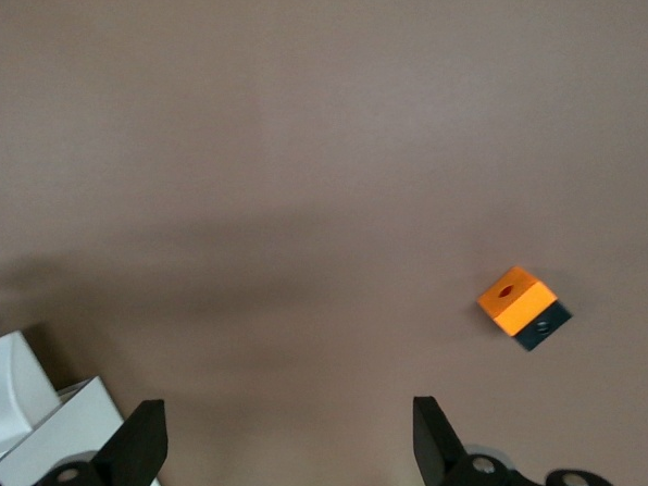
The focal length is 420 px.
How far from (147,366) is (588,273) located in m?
0.65

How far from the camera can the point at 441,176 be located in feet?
1.82

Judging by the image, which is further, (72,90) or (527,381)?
(527,381)

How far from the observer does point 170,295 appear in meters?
0.61

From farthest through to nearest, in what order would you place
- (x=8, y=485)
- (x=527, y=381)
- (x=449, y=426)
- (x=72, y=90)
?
(x=527, y=381)
(x=72, y=90)
(x=8, y=485)
(x=449, y=426)

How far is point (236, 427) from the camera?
2.144 feet

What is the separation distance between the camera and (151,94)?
0.55m

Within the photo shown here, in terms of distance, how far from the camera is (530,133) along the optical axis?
537 millimetres

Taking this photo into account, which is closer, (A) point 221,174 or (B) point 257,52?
(B) point 257,52

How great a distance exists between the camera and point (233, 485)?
0.68 metres

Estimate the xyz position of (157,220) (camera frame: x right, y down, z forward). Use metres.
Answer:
(-0.234, -0.032, 0.585)

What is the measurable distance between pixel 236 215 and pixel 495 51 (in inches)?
15.30

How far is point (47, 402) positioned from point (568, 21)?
83.0cm

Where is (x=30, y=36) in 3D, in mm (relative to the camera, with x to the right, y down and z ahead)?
(-379, -267, 539)

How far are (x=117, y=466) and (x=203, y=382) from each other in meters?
0.56

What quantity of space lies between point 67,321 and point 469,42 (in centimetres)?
68.1

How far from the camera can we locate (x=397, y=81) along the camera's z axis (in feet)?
1.74

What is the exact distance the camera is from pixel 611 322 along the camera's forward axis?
586mm

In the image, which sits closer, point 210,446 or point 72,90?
point 72,90

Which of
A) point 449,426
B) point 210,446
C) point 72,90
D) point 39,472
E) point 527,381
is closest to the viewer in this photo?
point 449,426

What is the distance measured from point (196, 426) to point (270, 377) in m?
0.15

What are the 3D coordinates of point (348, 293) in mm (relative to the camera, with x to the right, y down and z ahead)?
(34, 71, 595)

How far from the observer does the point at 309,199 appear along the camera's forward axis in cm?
56.9
